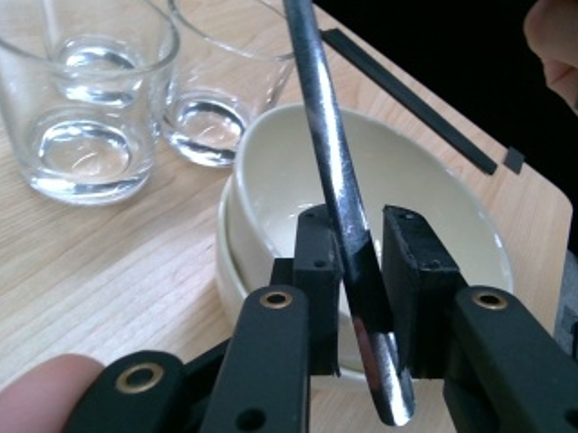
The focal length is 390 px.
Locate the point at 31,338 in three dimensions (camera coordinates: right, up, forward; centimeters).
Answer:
(-10.2, -4.9, 16.4)

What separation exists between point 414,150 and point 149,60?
140 millimetres

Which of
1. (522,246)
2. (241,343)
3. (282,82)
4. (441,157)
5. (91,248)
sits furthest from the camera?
(441,157)

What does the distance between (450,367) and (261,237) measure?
0.055 meters

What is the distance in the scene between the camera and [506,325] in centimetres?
6.1

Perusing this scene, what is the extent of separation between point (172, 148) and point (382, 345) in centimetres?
20.3

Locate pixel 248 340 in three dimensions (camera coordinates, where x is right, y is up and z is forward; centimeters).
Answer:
(-0.6, -1.9, 6.2)

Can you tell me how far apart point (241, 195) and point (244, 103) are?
4.45 inches

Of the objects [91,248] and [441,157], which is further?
[441,157]

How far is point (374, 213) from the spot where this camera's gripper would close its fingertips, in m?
0.099

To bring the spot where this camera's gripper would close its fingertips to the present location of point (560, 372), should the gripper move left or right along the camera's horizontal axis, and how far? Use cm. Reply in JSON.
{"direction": "right", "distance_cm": 1.8}

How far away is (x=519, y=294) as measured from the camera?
0.910 ft

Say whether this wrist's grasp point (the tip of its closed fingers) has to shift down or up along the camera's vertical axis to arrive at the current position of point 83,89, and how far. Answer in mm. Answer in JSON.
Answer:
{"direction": "up", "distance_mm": 54}

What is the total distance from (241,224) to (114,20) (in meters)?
0.138

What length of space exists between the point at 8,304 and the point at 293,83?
0.875ft

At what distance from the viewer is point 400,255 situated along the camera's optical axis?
0.083 meters

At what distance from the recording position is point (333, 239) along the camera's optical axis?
9.0 centimetres

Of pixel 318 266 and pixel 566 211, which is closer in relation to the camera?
pixel 318 266

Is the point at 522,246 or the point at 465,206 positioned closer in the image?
the point at 465,206

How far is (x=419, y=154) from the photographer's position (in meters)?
0.193

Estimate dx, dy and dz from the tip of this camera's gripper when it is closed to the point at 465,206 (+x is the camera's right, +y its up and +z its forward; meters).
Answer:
(0.065, 0.011, 0.072)

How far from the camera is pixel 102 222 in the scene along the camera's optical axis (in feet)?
0.675

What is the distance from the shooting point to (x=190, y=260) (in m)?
0.209

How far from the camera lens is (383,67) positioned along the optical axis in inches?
16.98

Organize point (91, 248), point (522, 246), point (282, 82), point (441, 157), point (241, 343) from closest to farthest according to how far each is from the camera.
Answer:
point (241, 343) → point (91, 248) → point (282, 82) → point (522, 246) → point (441, 157)

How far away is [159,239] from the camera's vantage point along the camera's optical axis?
21.1 centimetres

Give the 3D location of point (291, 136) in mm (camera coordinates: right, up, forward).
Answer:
(2, 36, 176)
